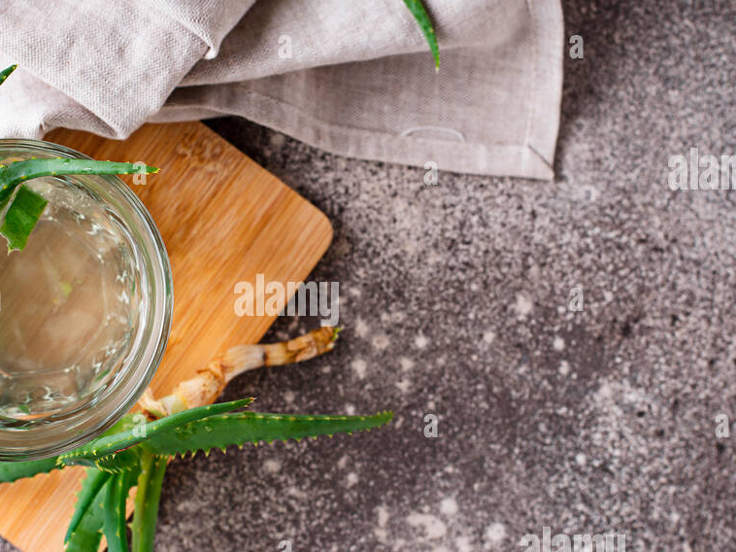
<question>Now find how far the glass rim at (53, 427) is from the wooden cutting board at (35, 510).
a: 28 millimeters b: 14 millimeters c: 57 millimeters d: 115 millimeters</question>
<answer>c</answer>
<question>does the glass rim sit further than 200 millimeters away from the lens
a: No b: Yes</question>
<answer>b</answer>
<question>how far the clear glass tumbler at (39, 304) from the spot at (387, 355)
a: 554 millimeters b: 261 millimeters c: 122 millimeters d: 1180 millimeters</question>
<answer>c</answer>
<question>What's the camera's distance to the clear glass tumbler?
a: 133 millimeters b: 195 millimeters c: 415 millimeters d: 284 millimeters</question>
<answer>d</answer>
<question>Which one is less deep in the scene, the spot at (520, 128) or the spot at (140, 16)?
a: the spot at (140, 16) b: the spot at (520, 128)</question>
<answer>a</answer>
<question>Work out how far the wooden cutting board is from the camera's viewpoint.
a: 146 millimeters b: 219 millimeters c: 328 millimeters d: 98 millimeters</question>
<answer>c</answer>
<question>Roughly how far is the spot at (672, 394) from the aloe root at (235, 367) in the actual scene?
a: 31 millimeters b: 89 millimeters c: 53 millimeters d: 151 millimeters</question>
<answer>d</answer>
